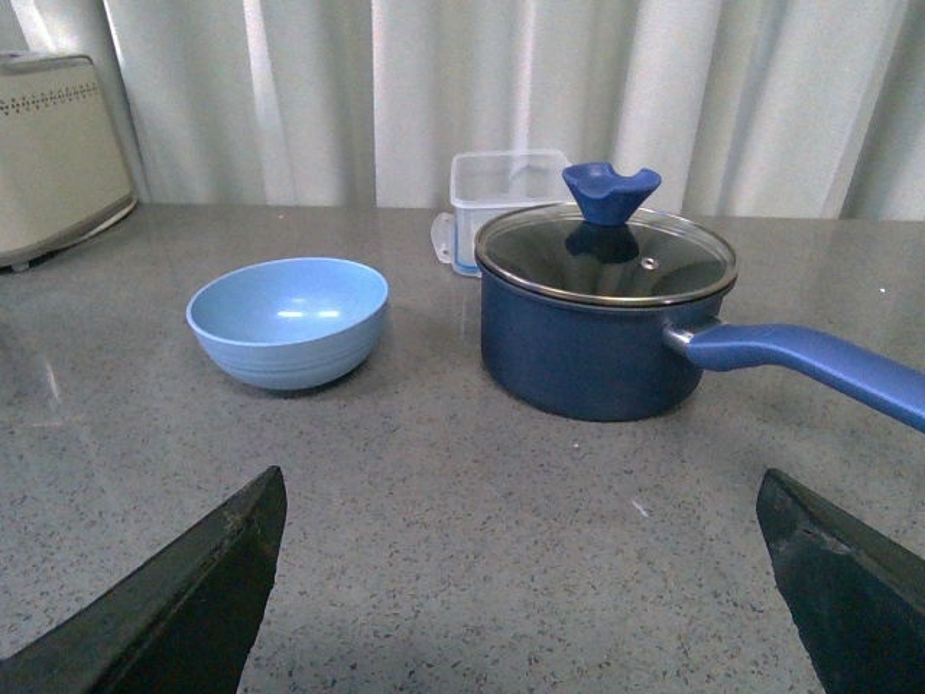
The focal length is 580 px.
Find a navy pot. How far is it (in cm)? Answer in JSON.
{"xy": [607, 326], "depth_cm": 32.3}
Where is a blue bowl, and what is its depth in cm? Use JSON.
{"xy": [285, 320], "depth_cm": 44.9}
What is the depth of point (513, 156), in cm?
71.3
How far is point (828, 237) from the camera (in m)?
0.663
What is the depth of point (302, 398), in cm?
39.0
